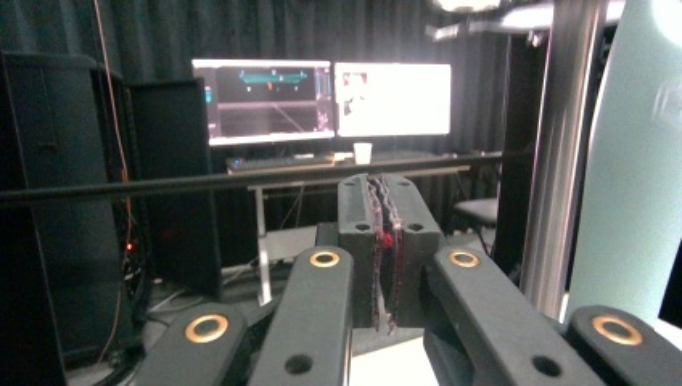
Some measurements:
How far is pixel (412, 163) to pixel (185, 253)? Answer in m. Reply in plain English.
Going straight from pixel (412, 163) to pixel (185, 253) covers 1.20 m.
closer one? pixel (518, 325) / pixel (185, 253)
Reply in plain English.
In the comparison between pixel (518, 325) and pixel (185, 253), the closer to the camera is pixel (518, 325).
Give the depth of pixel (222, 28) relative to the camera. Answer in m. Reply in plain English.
The depth at pixel (222, 28) is 1.78 m.
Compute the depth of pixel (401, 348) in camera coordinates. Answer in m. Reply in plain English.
The z-distance from the camera to pixel (401, 348) is 0.55 m.
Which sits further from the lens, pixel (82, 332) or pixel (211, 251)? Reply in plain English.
For pixel (211, 251) versus pixel (82, 332), the deeper object is pixel (211, 251).
